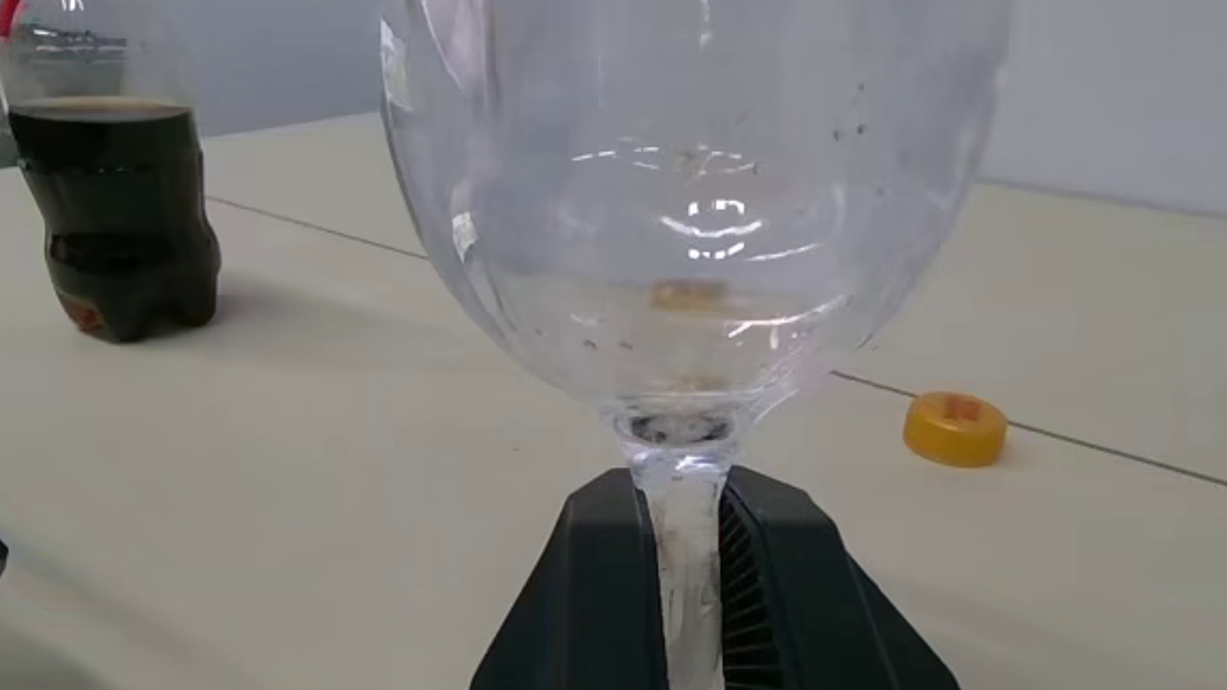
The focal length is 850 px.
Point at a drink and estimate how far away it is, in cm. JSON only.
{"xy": [112, 167], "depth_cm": 29.9}
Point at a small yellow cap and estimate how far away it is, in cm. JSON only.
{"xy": [956, 430], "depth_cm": 25.5}
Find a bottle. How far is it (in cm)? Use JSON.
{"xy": [101, 116], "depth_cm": 29.5}
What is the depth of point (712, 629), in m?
0.090
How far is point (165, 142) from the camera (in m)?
0.307
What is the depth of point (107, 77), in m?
0.296
